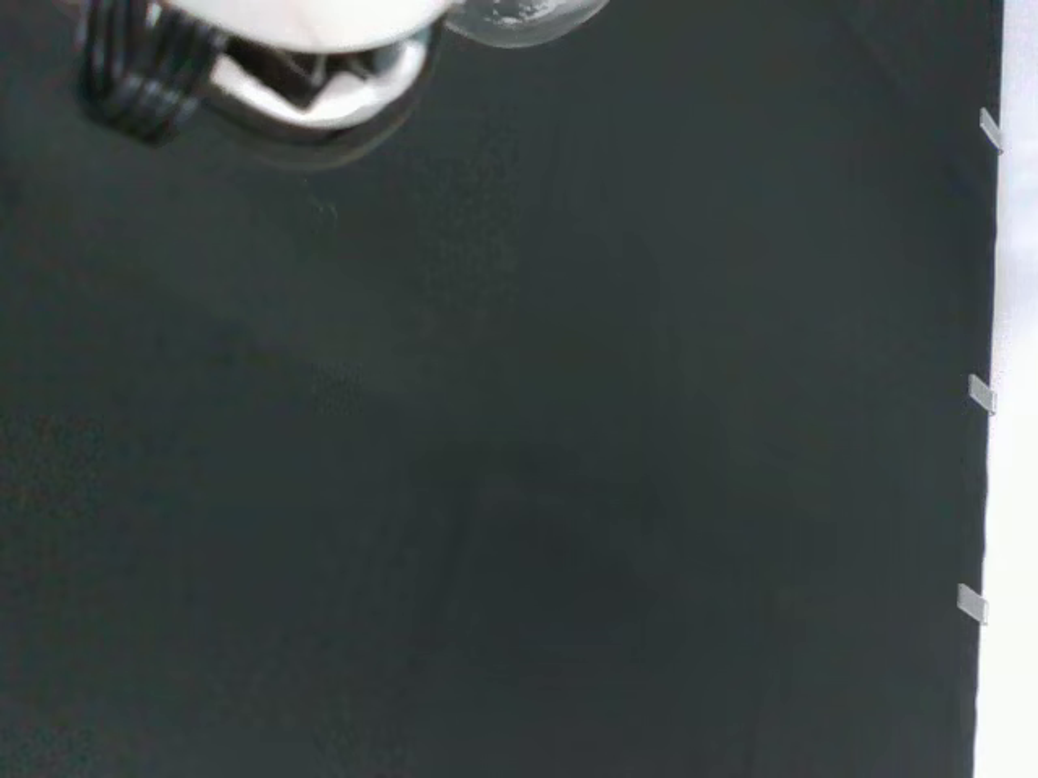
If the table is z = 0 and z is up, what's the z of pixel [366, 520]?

0 mm

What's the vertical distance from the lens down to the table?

311 mm

